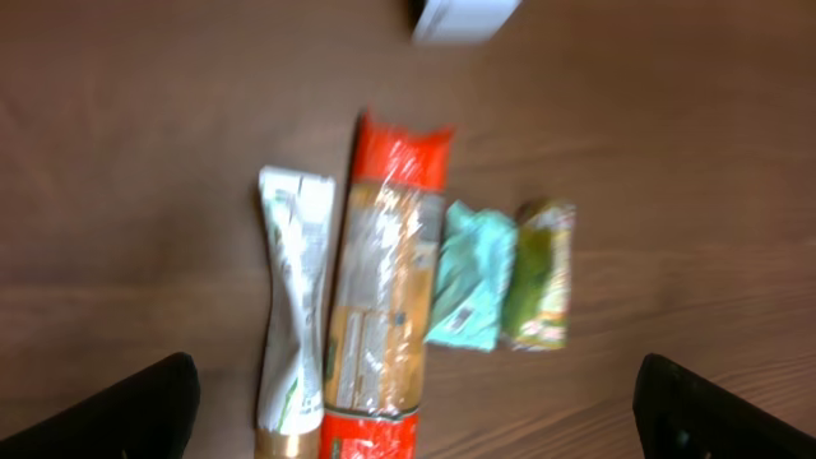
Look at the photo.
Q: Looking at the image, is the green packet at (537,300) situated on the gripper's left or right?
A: right
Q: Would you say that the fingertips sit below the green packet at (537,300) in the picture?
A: yes
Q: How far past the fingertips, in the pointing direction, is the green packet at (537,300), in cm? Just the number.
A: 23.6
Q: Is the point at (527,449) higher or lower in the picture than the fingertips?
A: lower
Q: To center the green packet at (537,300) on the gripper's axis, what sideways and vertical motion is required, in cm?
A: right: 11.5 and down: 14.8
